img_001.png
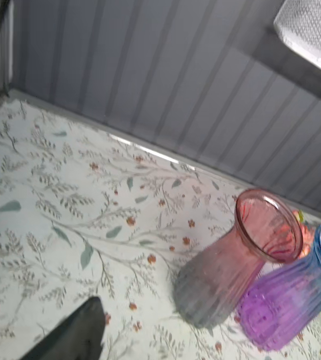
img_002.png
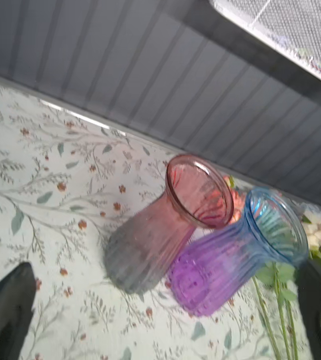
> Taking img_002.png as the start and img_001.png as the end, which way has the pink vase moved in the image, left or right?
Right
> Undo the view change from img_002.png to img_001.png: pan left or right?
Right
